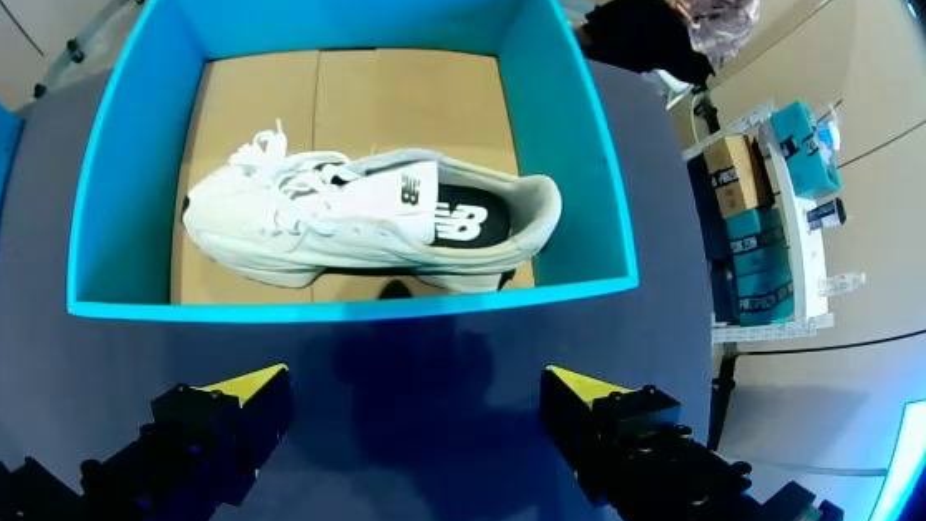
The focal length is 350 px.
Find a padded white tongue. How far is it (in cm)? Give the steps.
Position in the image: (400, 194)
Edges: (329, 202), (435, 202)
Size in pixels = 435 - 329 = 106 px
Real size ~ 6.6 cm
Distance from the camera = focal length * real size / size in pixels = 350 * 6.6 / 106 = 21.8 cm
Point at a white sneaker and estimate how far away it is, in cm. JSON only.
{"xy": [282, 218], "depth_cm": 21.2}
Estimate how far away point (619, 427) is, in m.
0.061
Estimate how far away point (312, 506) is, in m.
0.253
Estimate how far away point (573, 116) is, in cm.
24.9
